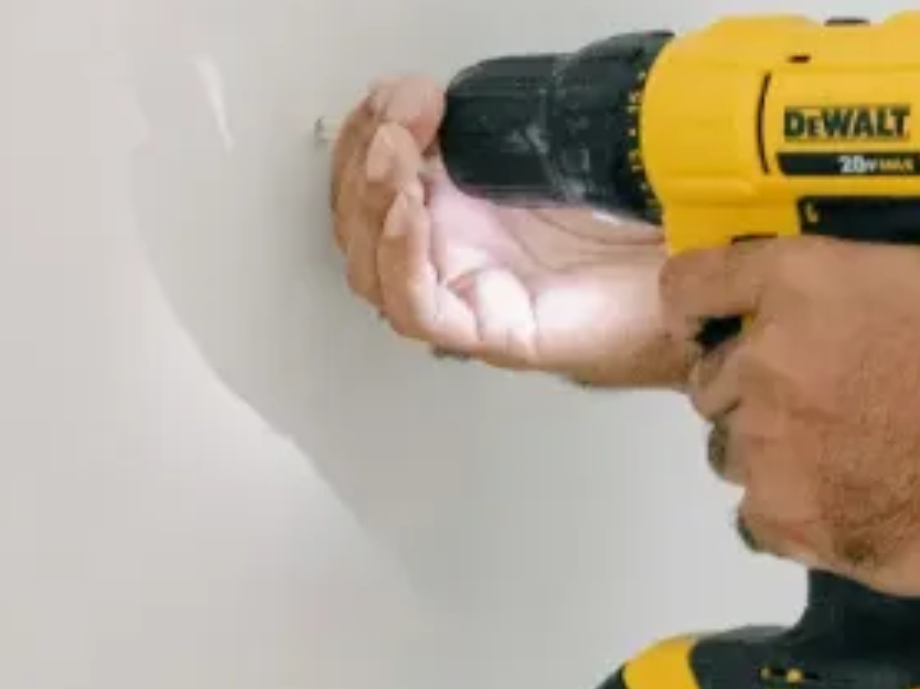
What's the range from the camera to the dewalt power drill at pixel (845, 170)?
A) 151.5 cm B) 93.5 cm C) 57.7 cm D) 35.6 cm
B)
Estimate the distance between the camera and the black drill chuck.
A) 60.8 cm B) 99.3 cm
B)
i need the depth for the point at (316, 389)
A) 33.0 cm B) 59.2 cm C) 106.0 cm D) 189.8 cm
C)
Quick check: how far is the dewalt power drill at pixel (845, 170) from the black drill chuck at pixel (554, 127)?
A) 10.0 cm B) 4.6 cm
A)
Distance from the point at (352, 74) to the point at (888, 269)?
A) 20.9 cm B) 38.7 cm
A)
